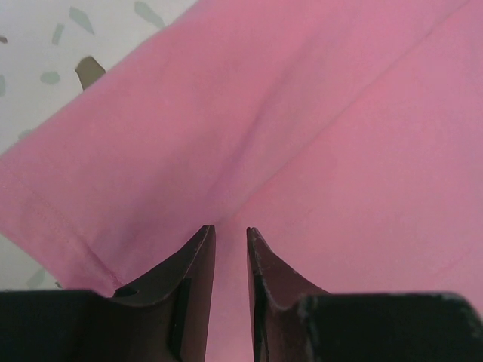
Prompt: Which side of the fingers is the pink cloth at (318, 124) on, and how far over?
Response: Right by 0.053 m

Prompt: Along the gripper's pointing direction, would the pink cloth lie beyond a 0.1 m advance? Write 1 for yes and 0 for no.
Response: 0

